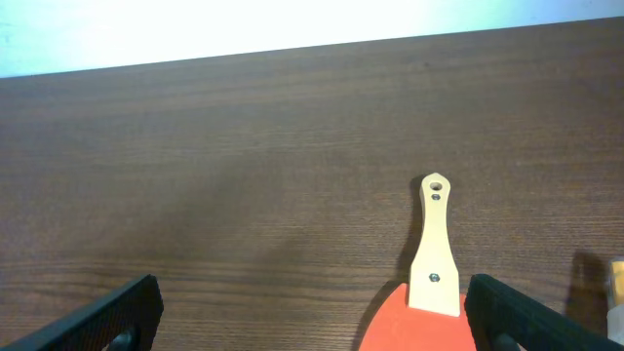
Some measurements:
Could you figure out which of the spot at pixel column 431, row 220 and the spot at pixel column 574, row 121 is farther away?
spot at pixel column 574, row 121

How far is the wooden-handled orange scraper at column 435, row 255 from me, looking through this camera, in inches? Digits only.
9.6

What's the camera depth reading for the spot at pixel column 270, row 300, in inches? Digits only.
10.0

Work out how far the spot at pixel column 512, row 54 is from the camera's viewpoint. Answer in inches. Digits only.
17.6

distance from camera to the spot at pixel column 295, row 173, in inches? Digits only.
13.5

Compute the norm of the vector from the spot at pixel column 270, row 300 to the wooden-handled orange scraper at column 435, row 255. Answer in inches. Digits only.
5.3

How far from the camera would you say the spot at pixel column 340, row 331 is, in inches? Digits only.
9.1

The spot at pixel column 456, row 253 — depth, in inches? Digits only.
10.3

